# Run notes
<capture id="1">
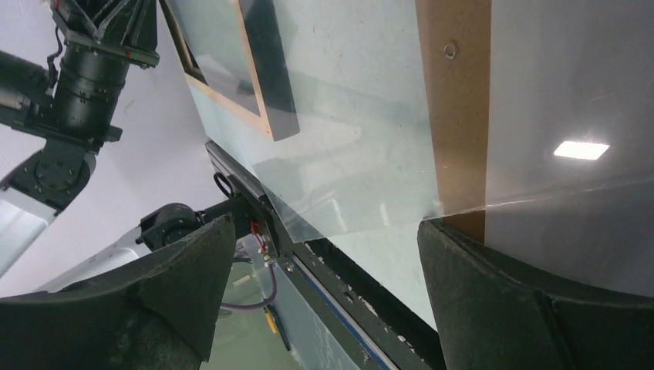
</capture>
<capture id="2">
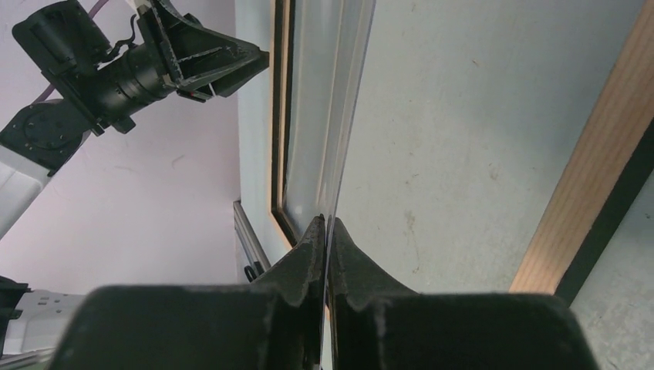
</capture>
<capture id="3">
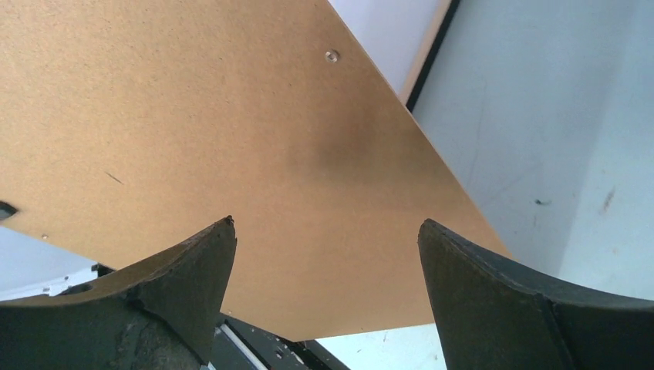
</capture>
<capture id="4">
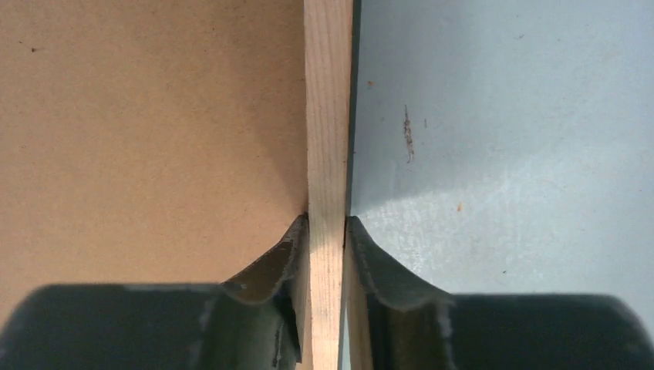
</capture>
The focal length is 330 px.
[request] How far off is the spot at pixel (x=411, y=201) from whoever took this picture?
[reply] ~14.8 cm
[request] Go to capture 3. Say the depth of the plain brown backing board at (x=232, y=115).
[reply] ~15.9 cm
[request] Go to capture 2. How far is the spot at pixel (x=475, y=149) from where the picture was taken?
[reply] ~16.0 cm
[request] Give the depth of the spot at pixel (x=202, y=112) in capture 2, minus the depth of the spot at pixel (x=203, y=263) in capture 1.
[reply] 57.0 cm
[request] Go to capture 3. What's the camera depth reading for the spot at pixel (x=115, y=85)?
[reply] ~15.7 cm
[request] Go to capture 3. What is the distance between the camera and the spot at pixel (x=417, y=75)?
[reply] ~40.2 cm
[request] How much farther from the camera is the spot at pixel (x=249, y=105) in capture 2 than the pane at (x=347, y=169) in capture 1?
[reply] 34.6 cm
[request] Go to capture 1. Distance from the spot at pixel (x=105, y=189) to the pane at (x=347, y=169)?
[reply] ~68.1 cm
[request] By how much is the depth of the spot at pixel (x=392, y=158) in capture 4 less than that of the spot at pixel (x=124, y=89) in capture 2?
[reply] 21.6 cm
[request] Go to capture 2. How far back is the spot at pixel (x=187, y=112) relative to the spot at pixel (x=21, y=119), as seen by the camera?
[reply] ~33.5 cm
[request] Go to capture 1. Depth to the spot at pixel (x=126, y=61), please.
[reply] ~34.1 cm
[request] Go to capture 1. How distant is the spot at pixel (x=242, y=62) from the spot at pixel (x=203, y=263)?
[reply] ~22.1 cm
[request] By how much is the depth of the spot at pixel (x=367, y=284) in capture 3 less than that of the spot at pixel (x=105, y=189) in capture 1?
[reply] 40.1 cm
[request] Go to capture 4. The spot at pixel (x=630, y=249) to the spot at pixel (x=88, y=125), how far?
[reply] ~24.6 cm
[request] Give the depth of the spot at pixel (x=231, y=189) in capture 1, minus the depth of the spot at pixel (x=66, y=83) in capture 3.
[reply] 40.6 cm
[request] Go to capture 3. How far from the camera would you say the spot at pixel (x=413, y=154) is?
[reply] ~16.5 cm
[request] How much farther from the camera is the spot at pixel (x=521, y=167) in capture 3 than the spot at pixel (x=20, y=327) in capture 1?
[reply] 26.7 cm
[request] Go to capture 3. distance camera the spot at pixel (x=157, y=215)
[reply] ~22.6 cm
